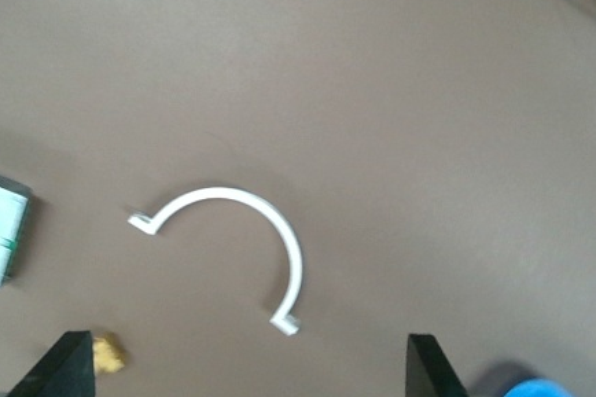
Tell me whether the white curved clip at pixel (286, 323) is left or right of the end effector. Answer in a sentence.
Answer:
The white curved clip at pixel (286, 323) lies to the gripper's right.
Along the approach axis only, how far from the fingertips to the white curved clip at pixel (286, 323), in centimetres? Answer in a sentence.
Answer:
The forward offset of the white curved clip at pixel (286, 323) from the gripper's fingertips along the approach axis is 35.5 centimetres.
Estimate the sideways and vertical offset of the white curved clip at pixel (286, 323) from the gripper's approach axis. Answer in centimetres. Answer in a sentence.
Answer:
To center the white curved clip at pixel (286, 323) on the tool axis, the gripper moves 1.3 centimetres to the right and 13.1 centimetres down.
